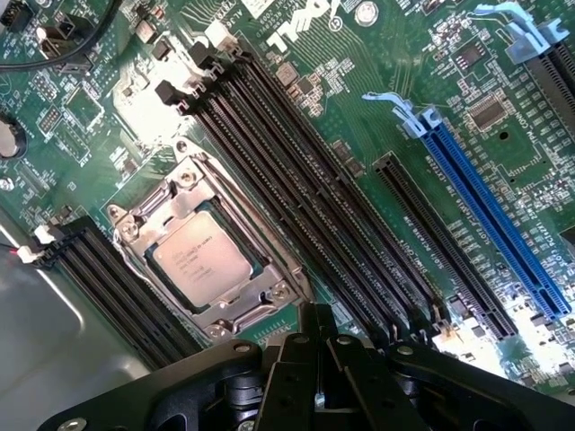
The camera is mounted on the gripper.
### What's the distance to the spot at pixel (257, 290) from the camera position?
The camera sees the spot at pixel (257, 290) at a depth of 17.0cm.

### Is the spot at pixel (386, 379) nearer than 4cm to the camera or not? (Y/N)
N

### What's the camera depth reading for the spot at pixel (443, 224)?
As far as I can tell, the spot at pixel (443, 224) is 13.8cm from the camera.

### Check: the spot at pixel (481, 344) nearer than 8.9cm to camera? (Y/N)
N

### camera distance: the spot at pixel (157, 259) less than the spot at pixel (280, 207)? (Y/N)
N

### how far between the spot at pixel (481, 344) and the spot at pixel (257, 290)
A straight line from the spot at pixel (481, 344) to the spot at pixel (257, 290) would be 10.5cm long.

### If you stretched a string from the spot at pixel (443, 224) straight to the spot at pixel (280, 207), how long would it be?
Measured point to point, the spot at pixel (443, 224) and the spot at pixel (280, 207) are 6.6cm apart.

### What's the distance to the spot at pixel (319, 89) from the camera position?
The spot at pixel (319, 89) sits 14.0cm from the camera.

